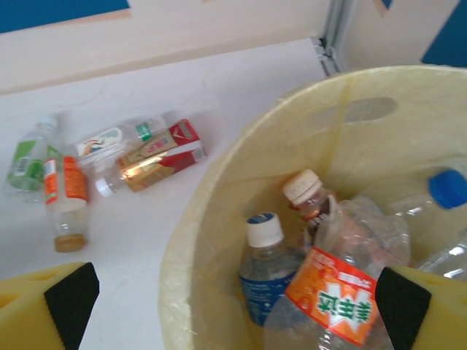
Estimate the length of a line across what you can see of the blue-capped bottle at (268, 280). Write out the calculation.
Physical size ≈ 9.0 cm
Edges: (262, 326), (278, 220)
Size in pixels = √((278 - 262)² + (326 - 220)²) = 107 px
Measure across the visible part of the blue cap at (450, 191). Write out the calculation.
Physical size ≈ 3.0 cm
Edges: (441, 172), (458, 206)
Size in pixels = √((458 - 441)² + (206 - 172)²) = 38 px
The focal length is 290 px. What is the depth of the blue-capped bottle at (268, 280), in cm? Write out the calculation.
Distance from the camera = focal length · physical size / size in pixels = 290 · 9.0 / 107 = 24.4 cm
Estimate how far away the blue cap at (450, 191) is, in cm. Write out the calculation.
Distance from the camera = focal length · physical size / size in pixels = 290 · 3.0 / 38 = 22.9 cm
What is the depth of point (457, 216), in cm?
25.6
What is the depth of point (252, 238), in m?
0.244
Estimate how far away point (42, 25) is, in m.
0.509
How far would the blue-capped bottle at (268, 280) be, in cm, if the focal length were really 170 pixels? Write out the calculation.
Distance from the camera = focal length · physical size / size in pixels = 170 · 9.0 / 107 = 14.3 cm
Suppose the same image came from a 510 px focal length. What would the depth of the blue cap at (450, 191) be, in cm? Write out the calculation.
Distance from the camera = focal length · physical size / size in pixels = 510 · 3.0 / 38 = 40.3 cm
